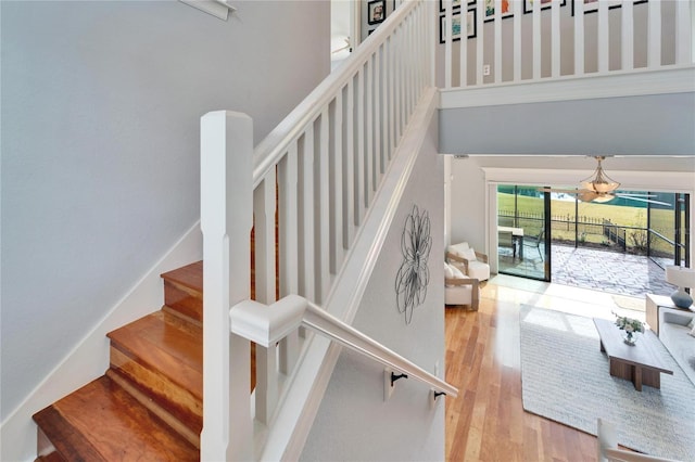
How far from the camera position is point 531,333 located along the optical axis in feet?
17.2

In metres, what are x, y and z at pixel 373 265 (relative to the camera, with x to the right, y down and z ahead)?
(0.10, 0.13, 1.30)

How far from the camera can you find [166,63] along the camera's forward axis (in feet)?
5.56

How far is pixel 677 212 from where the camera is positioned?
19.2 feet

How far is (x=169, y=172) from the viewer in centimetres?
174

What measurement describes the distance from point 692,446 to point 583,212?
5.02 m

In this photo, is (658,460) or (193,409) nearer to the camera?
(193,409)

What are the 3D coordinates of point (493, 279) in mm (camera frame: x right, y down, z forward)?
(3205, 1060, 7664)

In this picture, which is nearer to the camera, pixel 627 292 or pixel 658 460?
pixel 658 460

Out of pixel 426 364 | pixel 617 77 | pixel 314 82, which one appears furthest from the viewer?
pixel 314 82

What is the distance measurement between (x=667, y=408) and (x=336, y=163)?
190 inches

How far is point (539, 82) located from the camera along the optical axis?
6.32ft

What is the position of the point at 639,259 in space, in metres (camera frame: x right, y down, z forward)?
(5.65, 0.56, 6.77)

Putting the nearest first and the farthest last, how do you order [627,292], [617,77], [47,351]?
1. [47,351]
2. [617,77]
3. [627,292]

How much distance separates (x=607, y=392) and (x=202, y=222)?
16.3 ft

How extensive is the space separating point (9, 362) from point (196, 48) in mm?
1593

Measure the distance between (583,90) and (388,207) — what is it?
51.9 inches

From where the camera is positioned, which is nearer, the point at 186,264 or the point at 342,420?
the point at 342,420

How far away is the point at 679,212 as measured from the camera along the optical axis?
229 inches

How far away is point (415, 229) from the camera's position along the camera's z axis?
182 centimetres

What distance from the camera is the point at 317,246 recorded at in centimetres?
113

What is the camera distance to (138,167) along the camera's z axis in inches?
63.1

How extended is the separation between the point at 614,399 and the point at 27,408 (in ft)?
16.4
